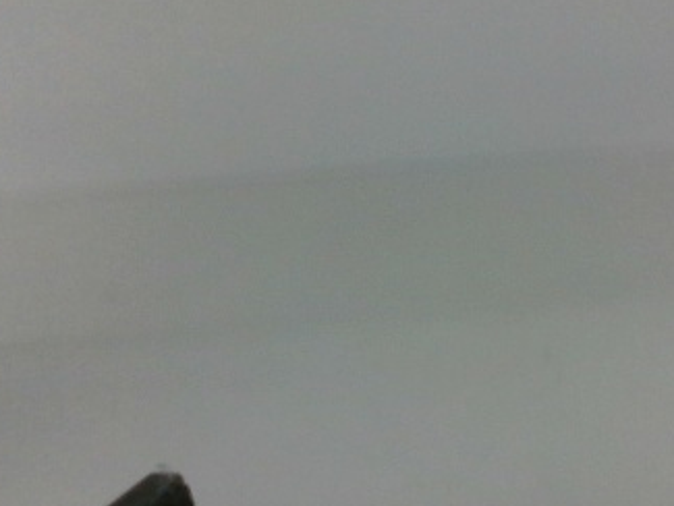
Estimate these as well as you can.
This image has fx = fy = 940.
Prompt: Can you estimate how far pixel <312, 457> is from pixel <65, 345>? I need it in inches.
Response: around 6.3 inches

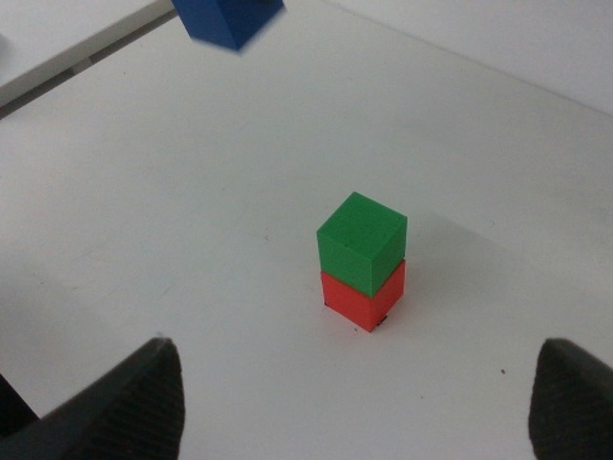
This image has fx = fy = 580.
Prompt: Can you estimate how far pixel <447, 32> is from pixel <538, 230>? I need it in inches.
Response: around 11.4 inches

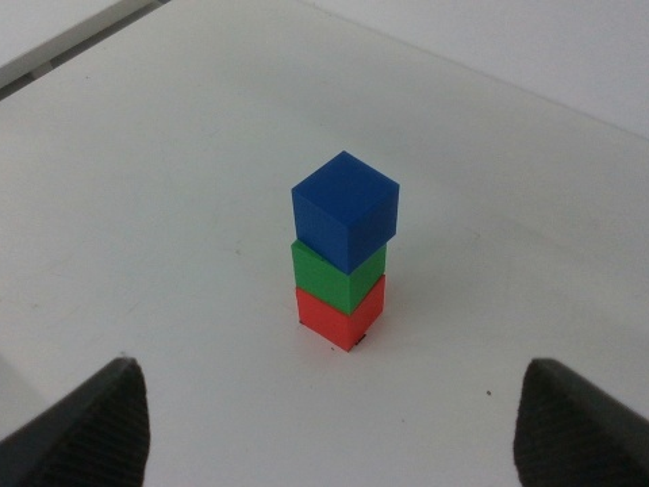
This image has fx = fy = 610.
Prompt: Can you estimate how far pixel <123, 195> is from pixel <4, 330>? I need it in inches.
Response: around 6.5 inches

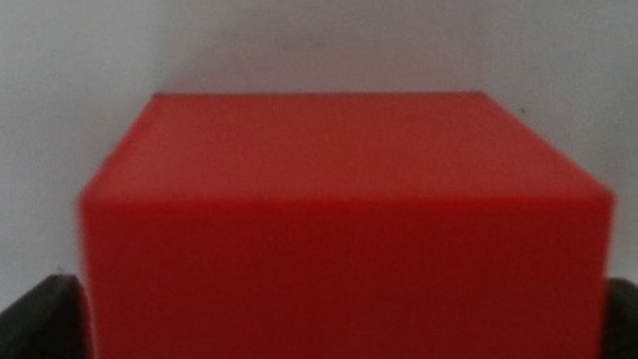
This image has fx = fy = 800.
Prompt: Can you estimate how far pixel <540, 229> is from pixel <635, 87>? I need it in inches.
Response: around 1.8 inches

